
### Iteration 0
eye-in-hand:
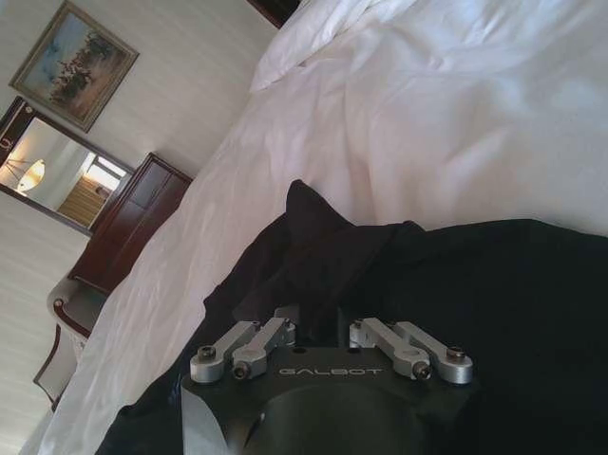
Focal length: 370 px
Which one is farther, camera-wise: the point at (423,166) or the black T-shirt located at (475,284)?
The more distant is the point at (423,166).
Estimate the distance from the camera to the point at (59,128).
302.0 cm from the camera.
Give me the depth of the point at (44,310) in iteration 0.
I'd say 329.6 cm.
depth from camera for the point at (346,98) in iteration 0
Maybe 42.1 cm.

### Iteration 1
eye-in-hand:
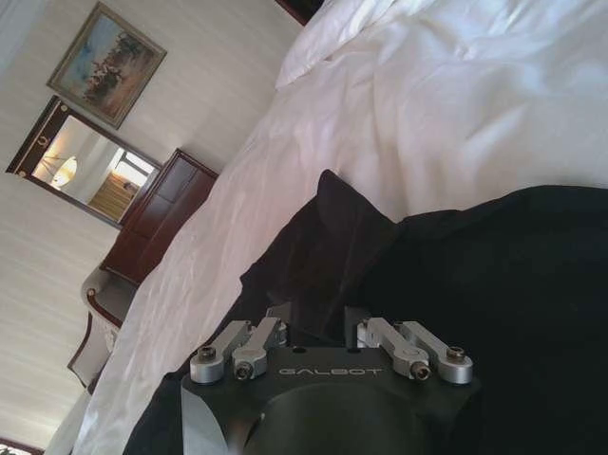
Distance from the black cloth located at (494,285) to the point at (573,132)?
Close to 8.7 cm.

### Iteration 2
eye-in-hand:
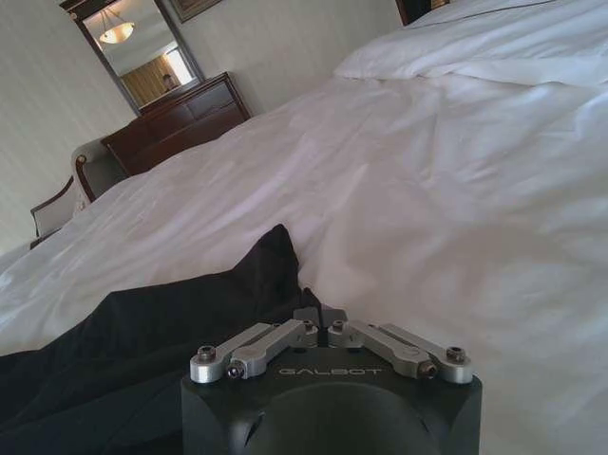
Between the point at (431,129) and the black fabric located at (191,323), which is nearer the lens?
The black fabric located at (191,323) is closer.
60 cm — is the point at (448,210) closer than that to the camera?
Yes.
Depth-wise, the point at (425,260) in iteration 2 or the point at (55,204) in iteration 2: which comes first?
The closer one is the point at (425,260) in iteration 2.
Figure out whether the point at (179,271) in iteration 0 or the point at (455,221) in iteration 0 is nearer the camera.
The point at (455,221) in iteration 0 is the nearer one.
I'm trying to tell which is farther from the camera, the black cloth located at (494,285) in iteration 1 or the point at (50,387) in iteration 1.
The point at (50,387) in iteration 1 is farther.
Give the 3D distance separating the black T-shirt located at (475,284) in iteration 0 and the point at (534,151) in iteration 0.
roughly 7.1 cm
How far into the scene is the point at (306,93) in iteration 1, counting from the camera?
It's roughly 85.8 cm from the lens.
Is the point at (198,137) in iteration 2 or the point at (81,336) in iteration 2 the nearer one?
The point at (81,336) in iteration 2 is in front.
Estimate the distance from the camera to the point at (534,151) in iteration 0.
About 17.4 cm.
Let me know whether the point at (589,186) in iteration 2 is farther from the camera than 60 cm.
No.
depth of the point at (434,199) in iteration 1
It's roughly 25.6 cm from the lens.
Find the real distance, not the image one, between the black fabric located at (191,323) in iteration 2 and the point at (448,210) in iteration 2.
Looks like 23.7 cm.
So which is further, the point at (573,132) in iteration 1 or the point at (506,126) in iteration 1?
My answer is the point at (506,126) in iteration 1.
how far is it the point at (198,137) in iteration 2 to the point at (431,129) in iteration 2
About 288.1 cm.
